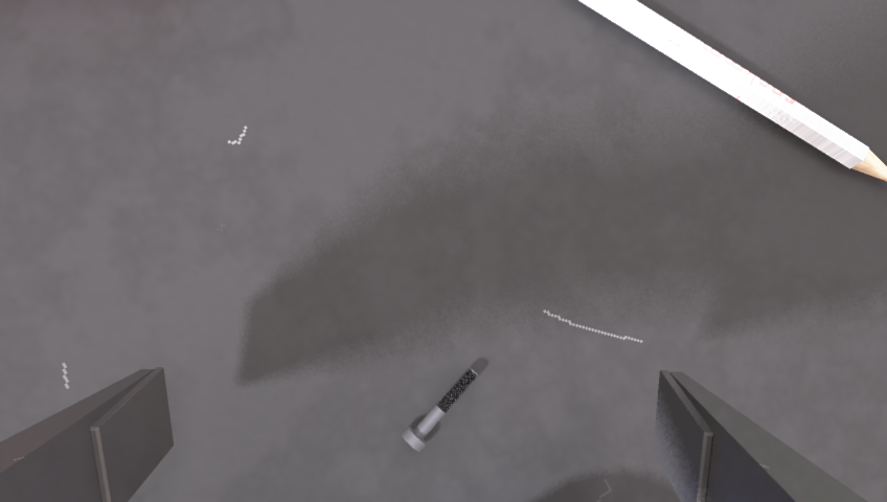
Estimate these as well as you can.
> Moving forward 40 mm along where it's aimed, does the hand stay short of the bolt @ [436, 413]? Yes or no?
no
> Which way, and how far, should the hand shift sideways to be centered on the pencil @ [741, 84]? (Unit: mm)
76 mm to the right, roughly.
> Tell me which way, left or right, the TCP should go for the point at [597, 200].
Right, no doubt.
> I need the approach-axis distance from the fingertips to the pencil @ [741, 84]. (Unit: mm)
The pencil @ [741, 84] is 49 mm ahead.
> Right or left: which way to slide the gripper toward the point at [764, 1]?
Right.
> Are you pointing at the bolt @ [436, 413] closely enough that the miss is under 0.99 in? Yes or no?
yes
